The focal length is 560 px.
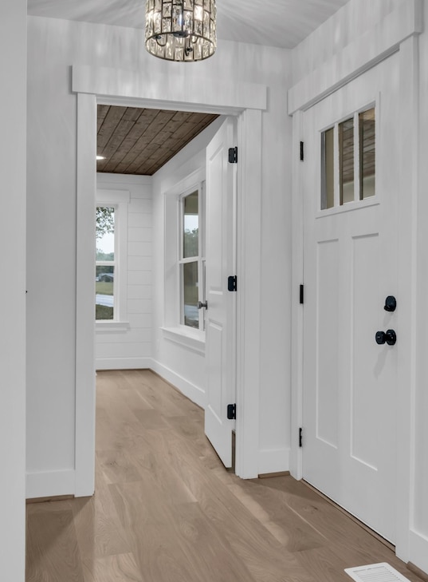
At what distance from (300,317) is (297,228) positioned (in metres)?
0.48

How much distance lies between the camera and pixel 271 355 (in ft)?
10.2

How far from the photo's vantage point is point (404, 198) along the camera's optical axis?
7.02 ft

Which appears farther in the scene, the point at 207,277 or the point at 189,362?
the point at 189,362

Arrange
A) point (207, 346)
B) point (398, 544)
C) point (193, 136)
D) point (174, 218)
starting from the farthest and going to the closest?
point (174, 218) > point (193, 136) > point (207, 346) > point (398, 544)

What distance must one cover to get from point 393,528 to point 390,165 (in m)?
1.47

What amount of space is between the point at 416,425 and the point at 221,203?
1885mm

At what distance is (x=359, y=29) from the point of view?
8.32ft

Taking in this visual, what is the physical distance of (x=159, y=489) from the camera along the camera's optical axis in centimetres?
289

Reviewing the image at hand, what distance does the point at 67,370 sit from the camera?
2808 millimetres

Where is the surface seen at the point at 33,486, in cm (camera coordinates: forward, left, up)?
(274, 89, -97)

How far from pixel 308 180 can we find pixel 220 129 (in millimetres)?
765

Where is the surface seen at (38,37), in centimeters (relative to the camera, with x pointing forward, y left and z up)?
(276, 86, 124)

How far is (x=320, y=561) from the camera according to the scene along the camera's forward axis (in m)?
2.14

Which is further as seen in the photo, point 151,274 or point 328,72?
point 151,274

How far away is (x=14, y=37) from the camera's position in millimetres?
1574

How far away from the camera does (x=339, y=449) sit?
2.65 metres

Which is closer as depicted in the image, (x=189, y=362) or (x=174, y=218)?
(x=189, y=362)

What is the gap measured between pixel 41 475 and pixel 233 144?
6.71 feet

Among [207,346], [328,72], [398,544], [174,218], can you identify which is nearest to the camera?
[398,544]

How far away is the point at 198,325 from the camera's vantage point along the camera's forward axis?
5462 millimetres

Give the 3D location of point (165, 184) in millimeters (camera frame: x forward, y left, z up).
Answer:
(6287, 545, 1195)

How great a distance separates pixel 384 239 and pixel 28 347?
1752 millimetres
